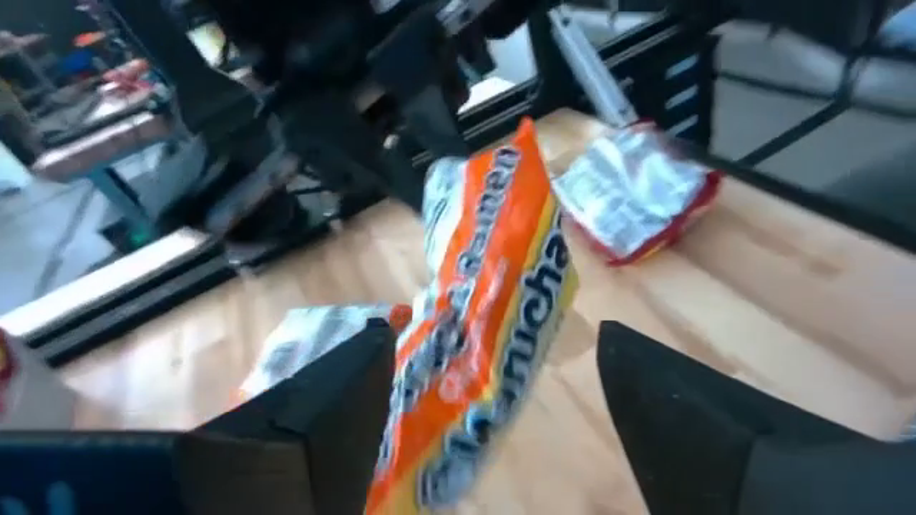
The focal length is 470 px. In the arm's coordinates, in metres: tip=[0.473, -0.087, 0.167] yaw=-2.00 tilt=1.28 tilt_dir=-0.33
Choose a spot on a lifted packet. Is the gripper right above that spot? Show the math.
Lifted packet: pixel (480, 306)
Spot straight below the gripper: (521, 384)
Offset right in the picture ≈ -0.006 m
Offset up in the picture ≈ 0.015 m
Picture right, in the arm's axes = (cos(yaw), sin(yaw)) = (cos(-2.00), sin(-2.00)) = (-0.416, -0.909)
Picture up, in the arm's axes = (-sin(yaw), cos(yaw)) = (0.909, -0.416)
Move = offset right × picture right + offset up × picture up = -0.006 × (-0.416, -0.909) + 0.015 × (0.909, -0.416) = (0.016, -0.001) m
Goal = tip + move = (0.473, -0.087) + (0.016, -0.001) = (0.489, -0.088) m
Distance to move = √(0.016² + (-0.001)²) = 0.016 m
Lined up (within 0.02 m)? 0.016 < 0.02, so yes
